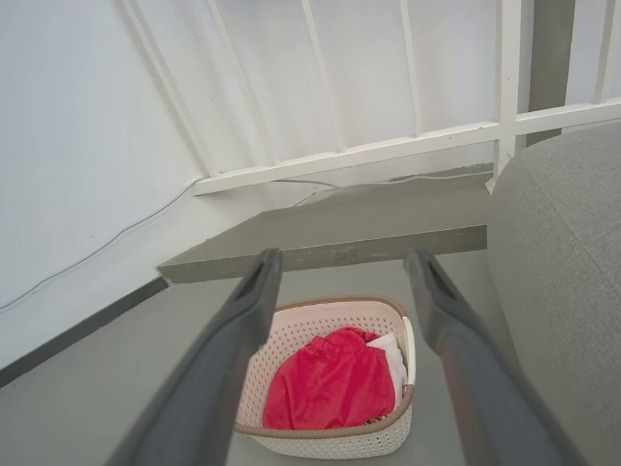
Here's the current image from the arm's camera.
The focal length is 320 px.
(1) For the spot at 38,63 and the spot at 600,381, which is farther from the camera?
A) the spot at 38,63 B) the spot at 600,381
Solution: A
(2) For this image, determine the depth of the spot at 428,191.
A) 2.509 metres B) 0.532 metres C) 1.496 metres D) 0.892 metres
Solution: D
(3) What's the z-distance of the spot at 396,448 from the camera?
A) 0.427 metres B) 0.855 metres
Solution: A
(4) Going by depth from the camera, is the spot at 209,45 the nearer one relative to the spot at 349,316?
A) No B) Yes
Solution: A
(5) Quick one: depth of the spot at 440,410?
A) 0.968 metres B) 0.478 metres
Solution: B
